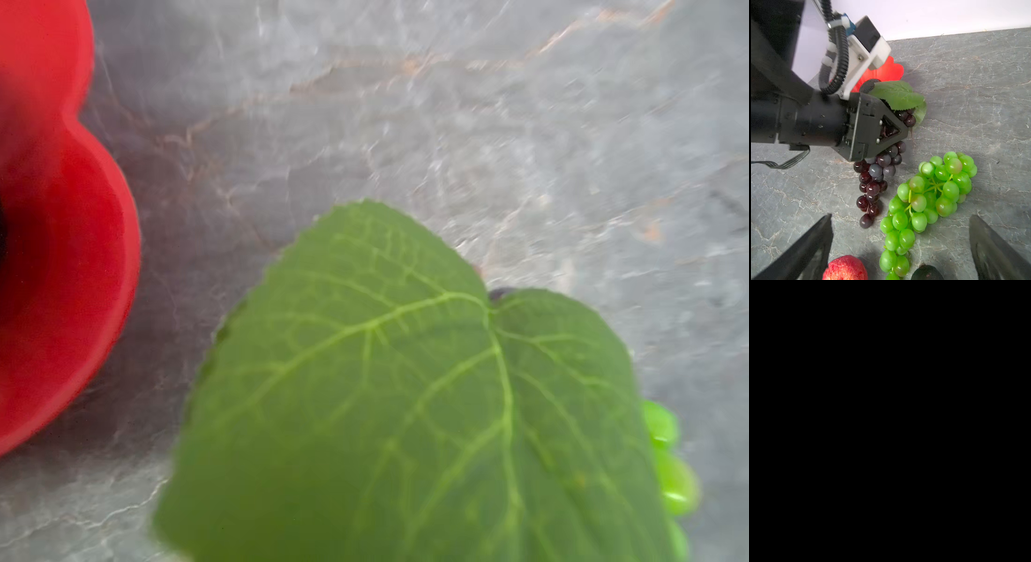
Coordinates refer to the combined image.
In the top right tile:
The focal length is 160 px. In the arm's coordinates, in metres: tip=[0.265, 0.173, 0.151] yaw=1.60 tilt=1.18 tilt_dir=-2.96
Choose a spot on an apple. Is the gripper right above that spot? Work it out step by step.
Apple: at (846, 268)
Spot straight below the gripper: (937, 248)
Gap right in the image ~ -0.100 m
Gap up in the image ~ -0.017 m
Image right, in the arm's axes = (cos(yaw), sin(yaw)) = (cos(1.60), sin(1.60)) = (-0.029, 1.000)
Image up, in the arm's axes = (-sin(yaw), cos(yaw)) = (-1.000, -0.029)
Move = gap right * image right + gap up * image up = -0.100 * (-0.029, 1.000) + (-0.017) * (-1.000, -0.029) = (0.020, -0.100) m
Goal = tip + move = (0.265, 0.173) + (0.020, -0.100) = (0.285, 0.073) m
Distance to move = sqrt(0.020**2 + (-0.100)**2) = 0.102 m
Lined up (within 0.02 m)? 0.102 >= 0.02, so no
